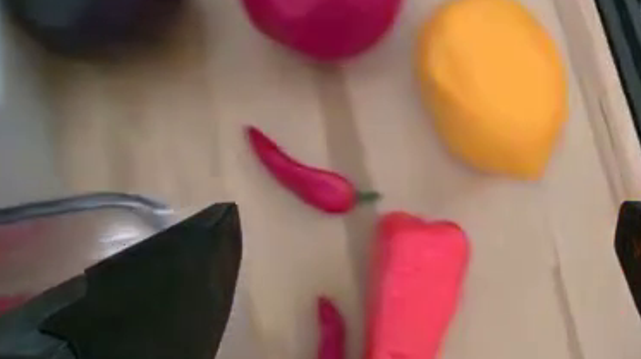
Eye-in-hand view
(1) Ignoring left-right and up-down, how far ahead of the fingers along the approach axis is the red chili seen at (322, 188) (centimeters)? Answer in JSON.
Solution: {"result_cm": 10.8}
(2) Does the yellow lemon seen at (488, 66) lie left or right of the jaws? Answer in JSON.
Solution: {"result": "right"}
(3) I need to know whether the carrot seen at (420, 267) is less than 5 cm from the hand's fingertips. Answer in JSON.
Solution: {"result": false}
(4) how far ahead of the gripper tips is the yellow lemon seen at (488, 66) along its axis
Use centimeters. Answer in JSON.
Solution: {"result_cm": 10.4}
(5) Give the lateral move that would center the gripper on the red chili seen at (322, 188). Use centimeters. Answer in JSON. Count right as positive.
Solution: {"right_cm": -3.3}
